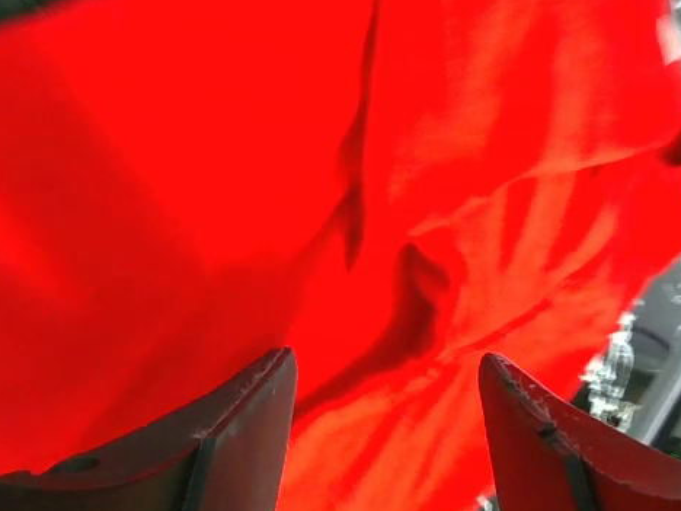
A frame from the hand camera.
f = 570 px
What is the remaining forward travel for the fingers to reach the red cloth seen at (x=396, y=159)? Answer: 2 in
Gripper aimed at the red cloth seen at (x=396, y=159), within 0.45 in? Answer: No
